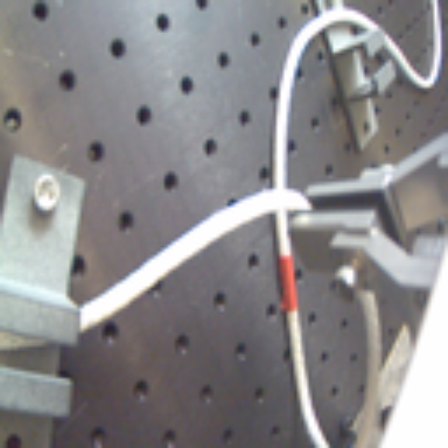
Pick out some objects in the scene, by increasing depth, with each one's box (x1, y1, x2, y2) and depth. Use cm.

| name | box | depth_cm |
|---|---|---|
| metal screw | [35, 175, 60, 214] | 12.2 |
| gray metal bracket | [0, 158, 84, 448] | 12.3 |
| gray metal bracket | [315, 0, 396, 150] | 22.0 |

